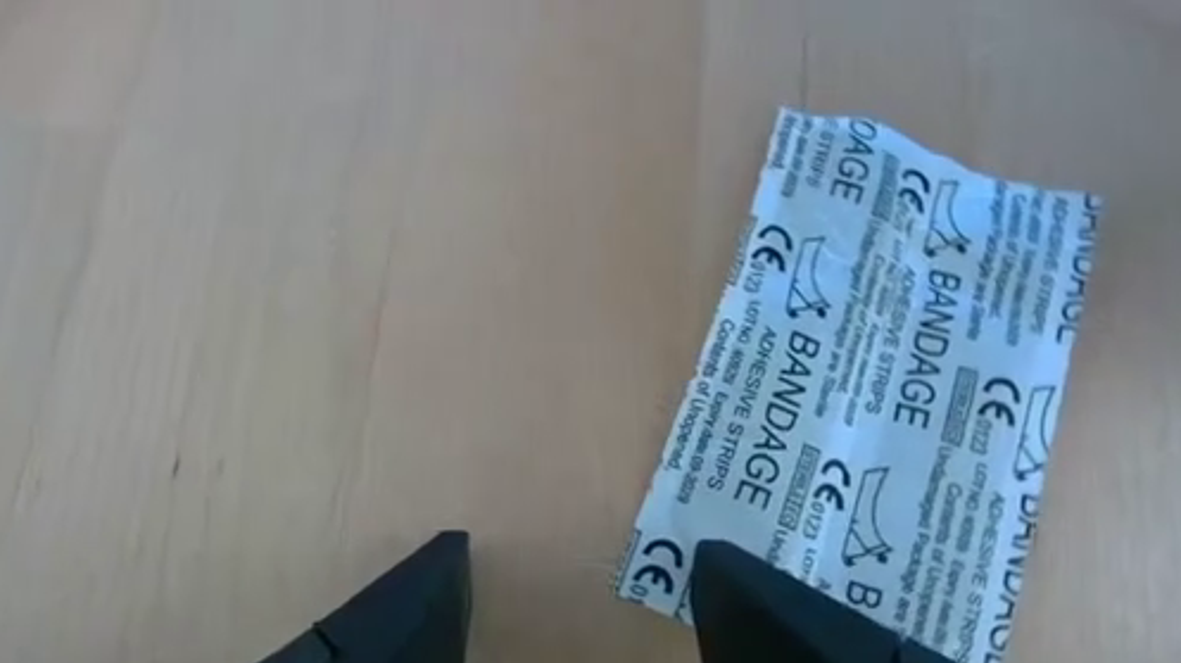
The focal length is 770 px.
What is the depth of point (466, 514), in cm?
9.4
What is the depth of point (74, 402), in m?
0.091
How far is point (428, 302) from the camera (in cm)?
9.8
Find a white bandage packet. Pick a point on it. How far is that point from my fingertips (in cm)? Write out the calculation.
Where the fingertips would meet: pixel (579, 570), depth ≈ 11.0 cm
White bandage packet: pixel (859, 447), depth ≈ 9.5 cm
Forward = object depth − fingertip depth = 9.5 − 11.0 = -1.5 cm
Right of the fingertips ≈ 3.3 cm
Down from the fingertips ≈ -1.8 cm
Distance = √(forward² + right² + down²) = √((-1.5)² + 3.3² + (-1.8)²) = 4.0 cm
